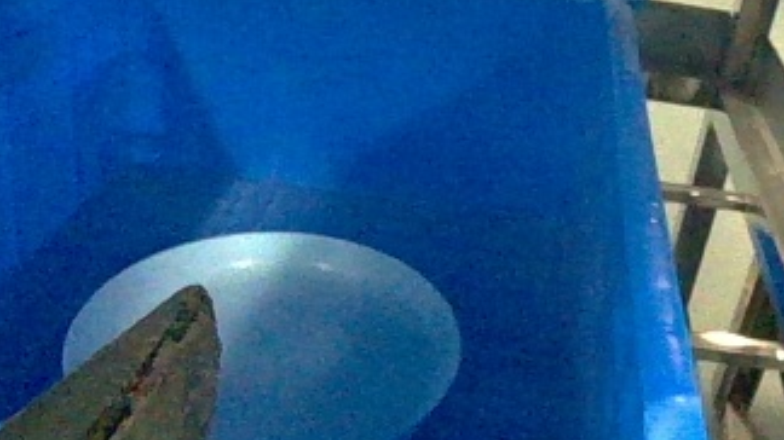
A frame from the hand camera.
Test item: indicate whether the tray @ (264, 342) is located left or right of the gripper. left
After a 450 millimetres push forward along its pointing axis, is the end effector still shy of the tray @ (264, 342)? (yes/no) no
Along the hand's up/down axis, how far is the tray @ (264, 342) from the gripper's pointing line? down by 279 millimetres
